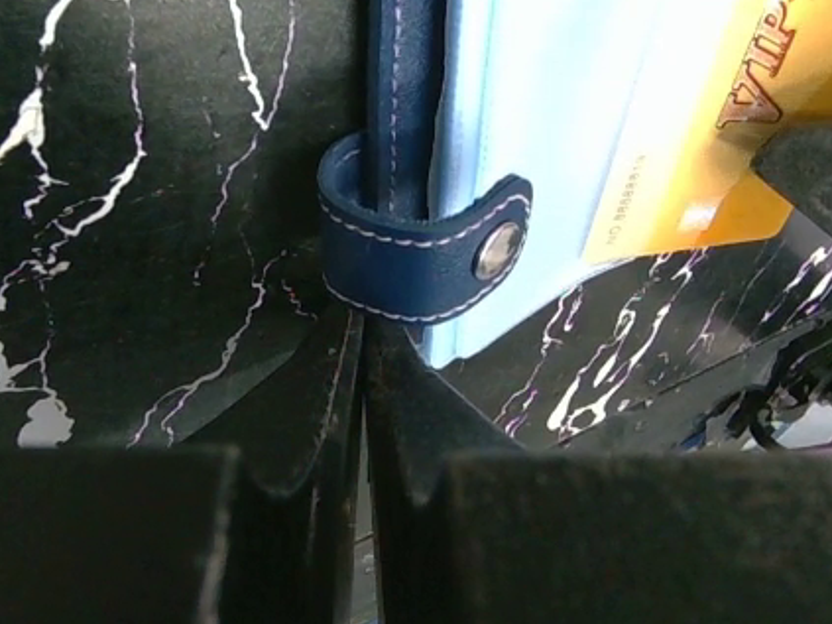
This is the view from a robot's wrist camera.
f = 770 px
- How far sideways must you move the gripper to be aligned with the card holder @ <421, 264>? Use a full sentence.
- Laterally, the card holder @ <421, 264> lies away from the gripper tips by 0.9 cm right.
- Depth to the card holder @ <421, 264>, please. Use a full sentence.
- Looking through the camera, the card holder @ <421, 264> is about 10.8 cm away.
